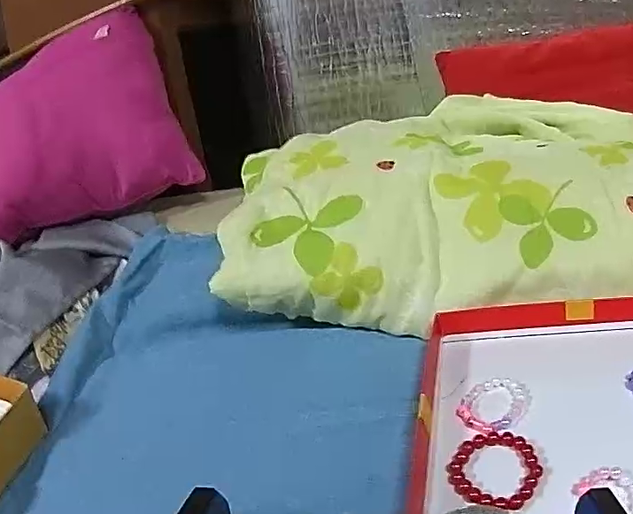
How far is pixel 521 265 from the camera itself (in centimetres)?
45.5

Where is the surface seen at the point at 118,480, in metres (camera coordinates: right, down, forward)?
(-0.166, 0.172, 0.392)

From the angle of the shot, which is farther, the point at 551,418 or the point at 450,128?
the point at 450,128

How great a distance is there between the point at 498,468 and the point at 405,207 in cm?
26.6

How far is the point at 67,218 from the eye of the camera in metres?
0.785

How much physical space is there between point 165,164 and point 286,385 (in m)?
0.468

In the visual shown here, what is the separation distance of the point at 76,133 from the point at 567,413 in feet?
2.488

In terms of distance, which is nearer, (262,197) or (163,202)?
(262,197)

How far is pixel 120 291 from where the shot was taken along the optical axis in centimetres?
64.5

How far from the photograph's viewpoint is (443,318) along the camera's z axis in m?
0.454

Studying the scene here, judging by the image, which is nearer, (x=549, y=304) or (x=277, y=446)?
(x=277, y=446)

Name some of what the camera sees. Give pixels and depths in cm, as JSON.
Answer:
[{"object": "red tray", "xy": [562, 465], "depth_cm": 29.8}, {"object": "green clover quilt", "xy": [559, 215], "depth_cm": 45.4}]

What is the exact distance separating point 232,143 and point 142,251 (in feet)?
1.574

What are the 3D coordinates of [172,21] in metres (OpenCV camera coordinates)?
(-0.273, -0.438, 0.913)

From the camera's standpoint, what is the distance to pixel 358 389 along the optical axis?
1.424 feet

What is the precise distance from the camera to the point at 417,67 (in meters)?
1.022

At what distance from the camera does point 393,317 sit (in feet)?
1.601

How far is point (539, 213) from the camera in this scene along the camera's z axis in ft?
1.509
